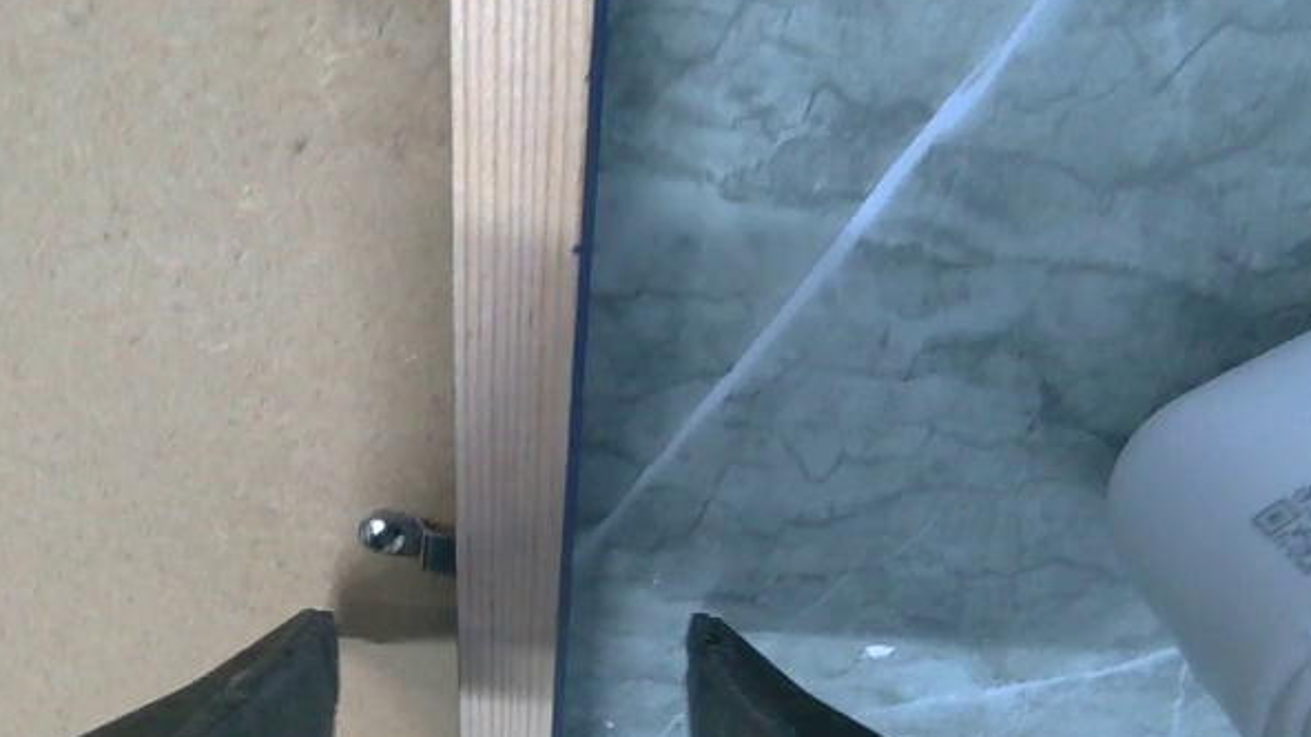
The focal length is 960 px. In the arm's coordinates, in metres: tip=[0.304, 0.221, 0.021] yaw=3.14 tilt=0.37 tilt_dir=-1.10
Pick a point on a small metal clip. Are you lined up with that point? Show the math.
Small metal clip: at (395, 534)
Where the gripper would land: (509, 634)
Offset right in the image ~ -0.018 m
Offset up in the image ~ 0.015 m
Image right, in the arm's axes = (cos(yaw), sin(yaw)) = (cos(3.14), sin(3.14)) = (-1.000, 0.002)
Image up, in the arm's axes = (-sin(yaw), cos(yaw)) = (-0.002, -1.000)
Move = offset right * image right + offset up * image up = -0.018 * (-1.000, 0.002) + 0.015 * (-0.002, -1.000) = (0.018, -0.015) m
Goal = tip + move = (0.304, 0.221) + (0.018, -0.015) = (0.322, 0.206) m
Length of the move = sqrt(0.018**2 + (-0.015)**2) = 0.023 m
Lined up (within 0.02 m)? 0.023 >= 0.02, so no
